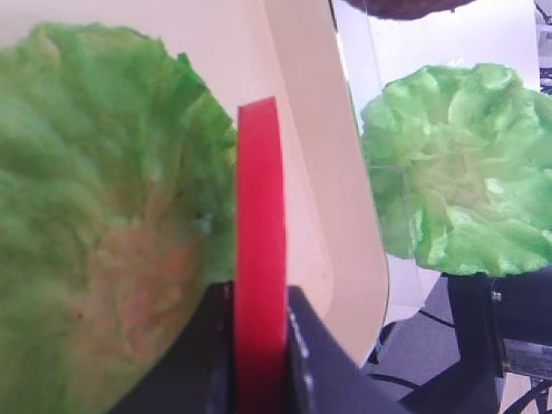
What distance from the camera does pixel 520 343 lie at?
45.9cm

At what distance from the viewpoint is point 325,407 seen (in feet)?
0.242

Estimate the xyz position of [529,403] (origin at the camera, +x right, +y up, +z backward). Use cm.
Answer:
(21.7, -16.8, -49.2)

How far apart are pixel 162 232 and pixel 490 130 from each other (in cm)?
17.2

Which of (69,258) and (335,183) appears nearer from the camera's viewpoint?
(69,258)

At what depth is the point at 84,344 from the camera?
129mm

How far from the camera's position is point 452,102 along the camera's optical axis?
256mm

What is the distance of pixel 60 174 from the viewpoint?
0.401 feet

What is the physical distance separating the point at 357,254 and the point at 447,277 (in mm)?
216

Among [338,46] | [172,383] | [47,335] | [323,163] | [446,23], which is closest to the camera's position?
[172,383]

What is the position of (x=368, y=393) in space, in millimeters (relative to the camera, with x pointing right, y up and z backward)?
(13, -26, -78)

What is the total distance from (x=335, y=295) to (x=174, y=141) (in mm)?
142

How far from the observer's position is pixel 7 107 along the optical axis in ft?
0.359

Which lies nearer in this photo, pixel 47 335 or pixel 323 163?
pixel 47 335

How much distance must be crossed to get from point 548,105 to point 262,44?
0.125m

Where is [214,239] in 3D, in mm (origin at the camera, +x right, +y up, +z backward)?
(-19, -10, -167)

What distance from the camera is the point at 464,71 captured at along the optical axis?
247 millimetres

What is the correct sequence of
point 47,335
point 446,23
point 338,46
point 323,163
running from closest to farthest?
point 47,335 → point 338,46 → point 323,163 → point 446,23

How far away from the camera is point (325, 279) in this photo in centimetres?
26.1

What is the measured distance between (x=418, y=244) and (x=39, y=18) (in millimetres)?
228

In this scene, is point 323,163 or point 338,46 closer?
point 338,46

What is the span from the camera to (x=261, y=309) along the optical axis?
0.091 m
